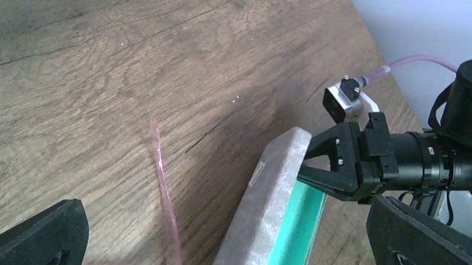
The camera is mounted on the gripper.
| tool tip to the white label at (x=262, y=164) along axis | 179 mm |
| sideways offset of the white label at (x=262, y=164) from fingertips | right by 35 mm |
